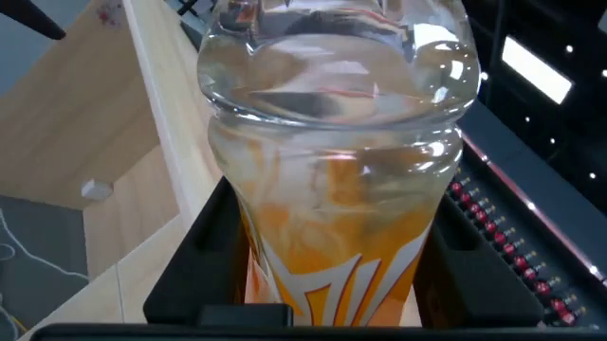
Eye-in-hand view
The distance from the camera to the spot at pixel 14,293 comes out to 939 millimeters.
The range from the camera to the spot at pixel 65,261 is 1100 millimeters.
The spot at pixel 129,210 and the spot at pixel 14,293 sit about 383 millimeters from each other.
